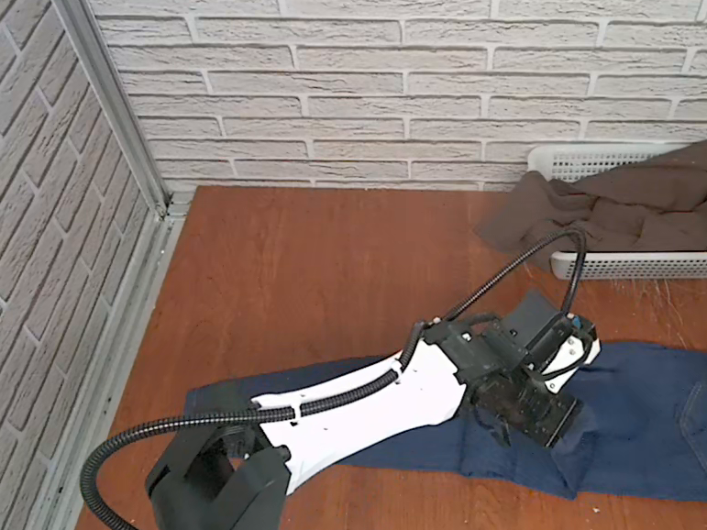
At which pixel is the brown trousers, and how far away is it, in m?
(698, 195), 1.150 m
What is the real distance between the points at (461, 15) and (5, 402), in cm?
81.8
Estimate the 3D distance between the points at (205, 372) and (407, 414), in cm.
55.5
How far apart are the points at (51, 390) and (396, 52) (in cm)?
71.1
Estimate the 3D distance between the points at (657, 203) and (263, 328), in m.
0.709
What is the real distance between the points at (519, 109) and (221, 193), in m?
0.579
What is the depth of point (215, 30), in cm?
102.0
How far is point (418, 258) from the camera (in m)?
1.159
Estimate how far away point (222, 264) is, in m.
1.144
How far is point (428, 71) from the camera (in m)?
1.083
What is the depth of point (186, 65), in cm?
106.6
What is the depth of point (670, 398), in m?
0.974
